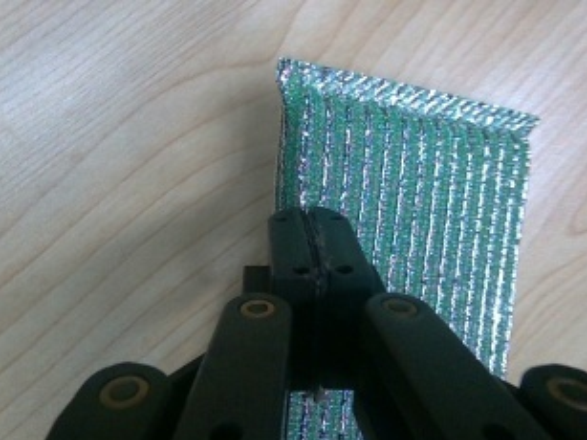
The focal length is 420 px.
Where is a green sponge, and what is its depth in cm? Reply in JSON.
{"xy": [404, 155], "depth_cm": 12.2}
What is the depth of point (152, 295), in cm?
13.3
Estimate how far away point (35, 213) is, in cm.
12.5
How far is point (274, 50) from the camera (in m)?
0.13
